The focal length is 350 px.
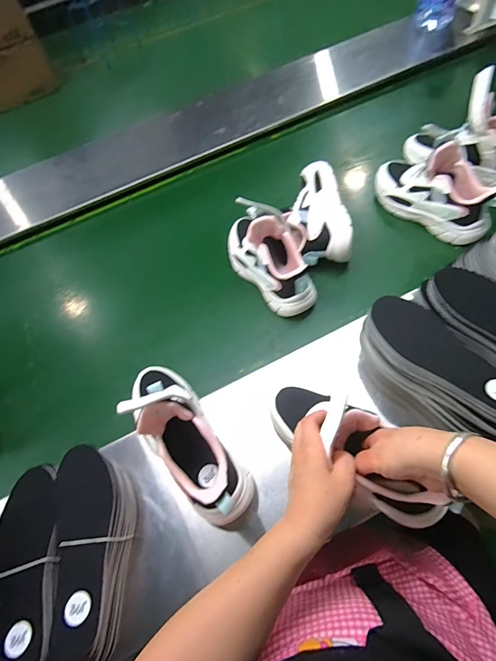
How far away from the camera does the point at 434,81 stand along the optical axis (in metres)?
0.927

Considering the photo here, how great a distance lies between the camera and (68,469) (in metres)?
0.450

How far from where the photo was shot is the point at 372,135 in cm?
88.3

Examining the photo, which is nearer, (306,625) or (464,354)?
(306,625)

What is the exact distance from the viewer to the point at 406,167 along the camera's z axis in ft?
2.237

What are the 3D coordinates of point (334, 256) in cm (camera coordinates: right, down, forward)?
(15.1, -12.9, 62.0)

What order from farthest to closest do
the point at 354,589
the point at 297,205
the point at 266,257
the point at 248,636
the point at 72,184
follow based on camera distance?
the point at 72,184 > the point at 297,205 > the point at 266,257 > the point at 354,589 > the point at 248,636

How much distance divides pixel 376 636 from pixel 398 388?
10.82 inches

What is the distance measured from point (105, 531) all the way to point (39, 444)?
25.6cm

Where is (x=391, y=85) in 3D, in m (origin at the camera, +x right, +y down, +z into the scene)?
(0.370, -0.634, 0.916)

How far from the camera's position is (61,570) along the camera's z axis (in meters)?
0.398

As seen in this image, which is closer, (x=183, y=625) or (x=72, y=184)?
(x=183, y=625)

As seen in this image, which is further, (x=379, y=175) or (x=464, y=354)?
(x=379, y=175)

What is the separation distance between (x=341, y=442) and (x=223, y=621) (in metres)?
0.199

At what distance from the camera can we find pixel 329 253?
617mm

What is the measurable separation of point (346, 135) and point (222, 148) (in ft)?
1.017

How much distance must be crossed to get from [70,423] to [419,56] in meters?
1.293

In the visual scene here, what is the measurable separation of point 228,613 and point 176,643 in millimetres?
45

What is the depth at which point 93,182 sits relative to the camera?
36.06 inches

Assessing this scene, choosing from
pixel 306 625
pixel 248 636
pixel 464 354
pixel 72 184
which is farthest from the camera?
pixel 72 184

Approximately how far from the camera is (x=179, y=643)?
0.909 feet

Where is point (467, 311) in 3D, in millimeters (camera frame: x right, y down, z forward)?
(397, -35, 640)

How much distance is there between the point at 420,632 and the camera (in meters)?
0.306
